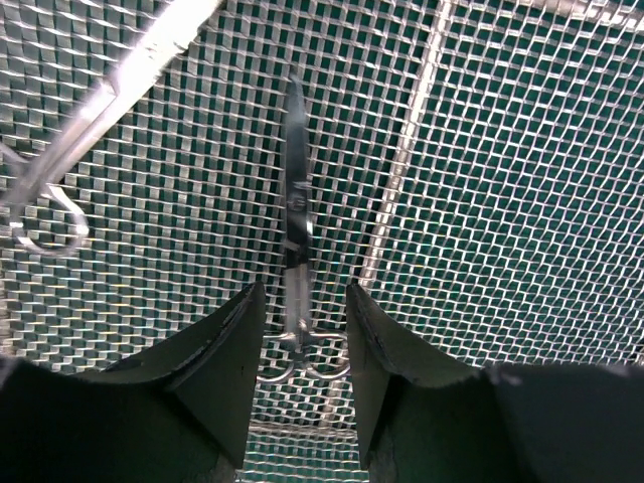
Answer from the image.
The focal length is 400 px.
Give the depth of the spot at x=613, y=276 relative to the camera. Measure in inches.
~7.1 inches

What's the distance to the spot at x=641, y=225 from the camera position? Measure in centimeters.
~16.9 centimeters

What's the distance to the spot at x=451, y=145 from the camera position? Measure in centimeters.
~14.8 centimeters

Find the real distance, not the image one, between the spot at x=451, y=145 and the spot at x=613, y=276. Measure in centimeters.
~10.5 centimeters

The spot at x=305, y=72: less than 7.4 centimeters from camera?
no

